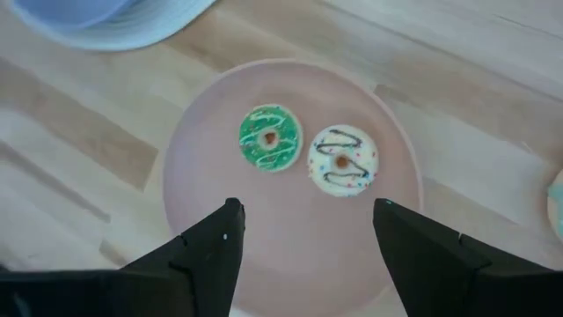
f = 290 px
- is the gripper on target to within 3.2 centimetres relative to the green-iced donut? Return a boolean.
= True
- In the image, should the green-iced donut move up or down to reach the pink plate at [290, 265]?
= down
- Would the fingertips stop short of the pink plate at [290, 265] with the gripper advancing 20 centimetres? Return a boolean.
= False
